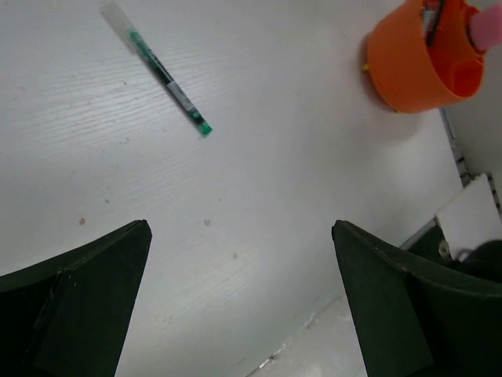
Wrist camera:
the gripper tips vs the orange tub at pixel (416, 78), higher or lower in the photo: lower
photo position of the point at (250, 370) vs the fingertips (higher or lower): lower
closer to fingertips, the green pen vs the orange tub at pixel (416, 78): green pen
